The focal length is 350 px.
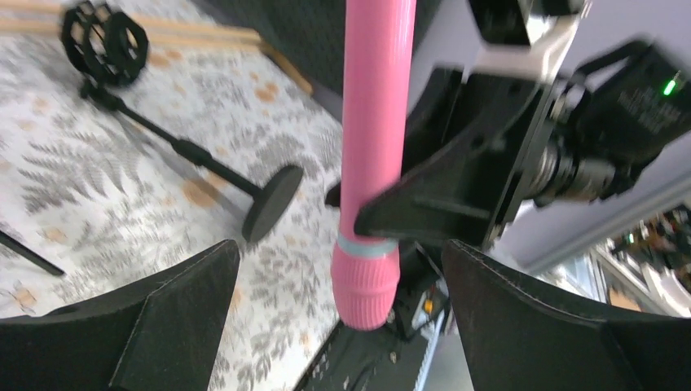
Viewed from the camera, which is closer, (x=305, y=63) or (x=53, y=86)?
(x=53, y=86)

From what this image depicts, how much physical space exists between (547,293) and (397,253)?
127 mm

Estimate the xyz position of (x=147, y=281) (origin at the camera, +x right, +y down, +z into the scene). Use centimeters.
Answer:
(-5.4, 2.2, 9.4)

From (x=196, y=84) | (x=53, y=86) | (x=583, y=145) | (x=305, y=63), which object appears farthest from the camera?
(x=305, y=63)

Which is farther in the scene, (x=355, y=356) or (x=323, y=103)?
(x=323, y=103)

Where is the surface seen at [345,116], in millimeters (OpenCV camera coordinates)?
(-1, -42, 178)

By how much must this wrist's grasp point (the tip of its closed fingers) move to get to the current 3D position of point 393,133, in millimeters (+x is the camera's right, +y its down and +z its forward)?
(26, -52, 26)

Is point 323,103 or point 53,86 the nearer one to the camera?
point 53,86

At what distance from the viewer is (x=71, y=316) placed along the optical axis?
6.5 centimetres

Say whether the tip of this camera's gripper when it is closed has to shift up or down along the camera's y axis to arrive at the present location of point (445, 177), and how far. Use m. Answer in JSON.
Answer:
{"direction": "up", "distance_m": 0.031}

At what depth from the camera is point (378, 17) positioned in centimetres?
15.1

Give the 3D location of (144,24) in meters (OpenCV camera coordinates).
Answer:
(-0.313, -0.271, 0.535)

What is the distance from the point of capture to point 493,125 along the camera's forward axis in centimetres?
18.1

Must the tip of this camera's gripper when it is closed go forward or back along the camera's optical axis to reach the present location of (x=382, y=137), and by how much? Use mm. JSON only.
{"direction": "forward", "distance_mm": 24}

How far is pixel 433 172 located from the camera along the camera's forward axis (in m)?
0.186

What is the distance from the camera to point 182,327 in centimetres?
9.6

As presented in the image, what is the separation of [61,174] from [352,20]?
36.5cm

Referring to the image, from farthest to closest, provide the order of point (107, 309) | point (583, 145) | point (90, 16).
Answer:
point (90, 16) > point (583, 145) > point (107, 309)

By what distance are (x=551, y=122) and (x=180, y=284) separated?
196 mm

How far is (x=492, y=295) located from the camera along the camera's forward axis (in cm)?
10.0

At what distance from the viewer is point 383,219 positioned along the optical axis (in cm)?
18.5

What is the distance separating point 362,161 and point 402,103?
0.115 feet

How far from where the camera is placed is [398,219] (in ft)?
0.621

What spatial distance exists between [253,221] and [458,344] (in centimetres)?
35.9

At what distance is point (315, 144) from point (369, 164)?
0.475 m

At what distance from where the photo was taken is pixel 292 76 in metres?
0.743

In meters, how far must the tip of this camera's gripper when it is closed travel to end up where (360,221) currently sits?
0.036
